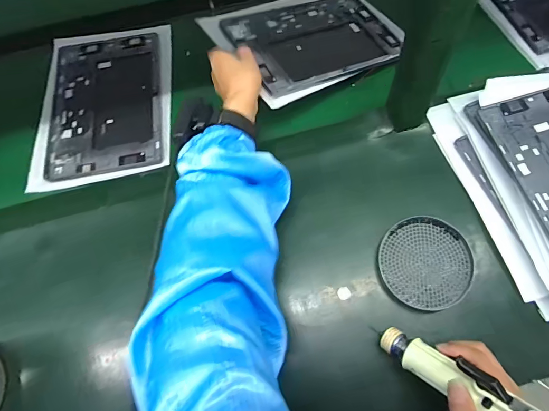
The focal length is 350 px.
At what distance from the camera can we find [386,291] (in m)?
0.422

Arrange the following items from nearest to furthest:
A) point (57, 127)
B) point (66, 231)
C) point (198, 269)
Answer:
point (198, 269)
point (66, 231)
point (57, 127)

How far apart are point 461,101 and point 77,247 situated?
0.572 m

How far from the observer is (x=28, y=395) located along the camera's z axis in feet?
2.021

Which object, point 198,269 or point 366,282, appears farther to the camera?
point 366,282

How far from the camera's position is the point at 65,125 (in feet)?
1.916

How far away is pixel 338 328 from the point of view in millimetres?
423

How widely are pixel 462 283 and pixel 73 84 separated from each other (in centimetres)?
65.8

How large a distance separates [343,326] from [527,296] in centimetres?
22.8

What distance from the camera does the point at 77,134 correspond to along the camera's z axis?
22.70 inches

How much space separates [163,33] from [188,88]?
4.98 inches

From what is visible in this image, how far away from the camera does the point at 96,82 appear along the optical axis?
610 mm

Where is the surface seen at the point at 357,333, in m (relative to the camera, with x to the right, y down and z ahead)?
(0.101, 0.156, 0.420)

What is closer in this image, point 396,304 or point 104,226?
point 396,304

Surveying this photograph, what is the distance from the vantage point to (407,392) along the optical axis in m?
0.399

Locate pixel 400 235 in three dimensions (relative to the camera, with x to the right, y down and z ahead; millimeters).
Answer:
(163, 39, 439)

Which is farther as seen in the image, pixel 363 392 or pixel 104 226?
pixel 104 226

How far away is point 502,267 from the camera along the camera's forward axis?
1.344 feet

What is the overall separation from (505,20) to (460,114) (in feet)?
0.744

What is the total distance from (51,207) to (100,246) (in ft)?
0.258

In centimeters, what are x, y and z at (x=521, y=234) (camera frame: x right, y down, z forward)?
(30.5, 3.6, 40.6)

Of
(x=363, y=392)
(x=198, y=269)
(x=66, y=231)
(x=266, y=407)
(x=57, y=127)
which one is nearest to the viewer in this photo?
(x=266, y=407)

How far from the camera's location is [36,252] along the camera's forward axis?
51.4cm
